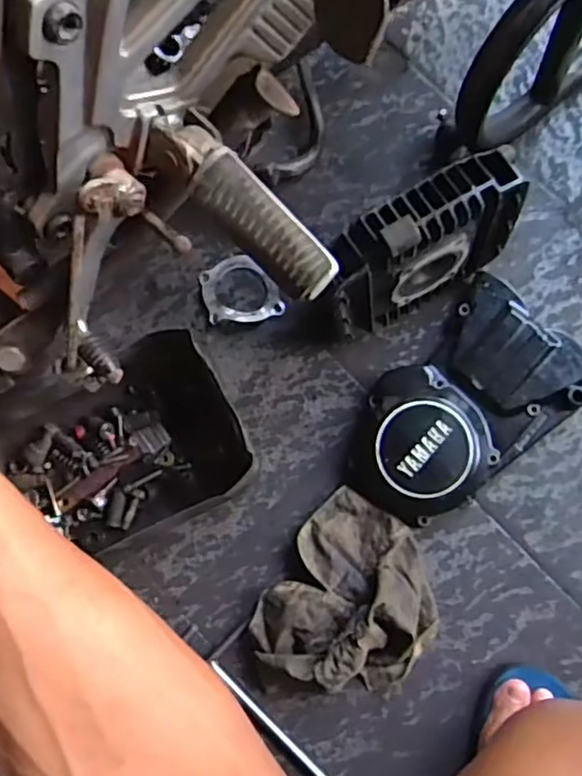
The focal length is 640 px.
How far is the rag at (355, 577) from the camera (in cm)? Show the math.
Edges: (403, 523), (298, 684)
Physical size ≈ 18.7 cm
Size in the image = sqrt((403 - 298)^2 + (684 - 523)^2) = 192 px
Depth = focal length * physical size / size in the image = 640 * 18.7 / 192 = 62.3 cm
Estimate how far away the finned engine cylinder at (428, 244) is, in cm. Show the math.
Edges: (327, 299), (528, 180)
Physical size ≈ 21.5 cm
Size in the image = sqrt((528 - 327)^2 + (299 - 180)^2) = 234 px
Depth = focal length * physical size / size in the image = 640 * 21.5 / 234 = 58.8 cm
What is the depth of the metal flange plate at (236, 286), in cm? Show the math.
Edges: (200, 299), (284, 299)
Physical size ≈ 9.1 cm
Size in the image = 284 - 200 = 84 px
Depth = focal length * physical size / size in the image = 640 * 9.1 / 84 = 69.3 cm
